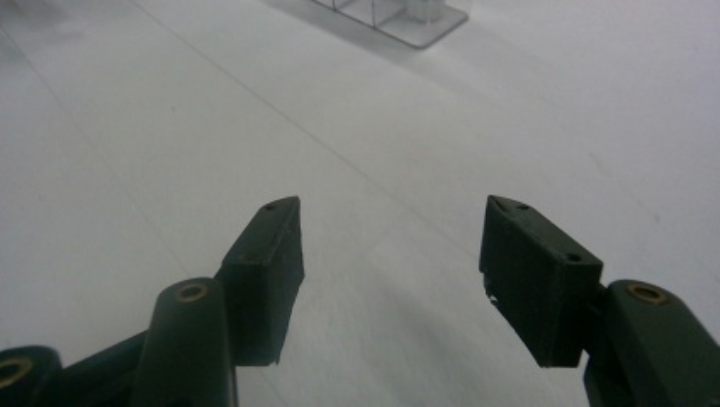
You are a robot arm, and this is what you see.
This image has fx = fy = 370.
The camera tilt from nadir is 35°.
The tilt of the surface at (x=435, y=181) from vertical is 90°.
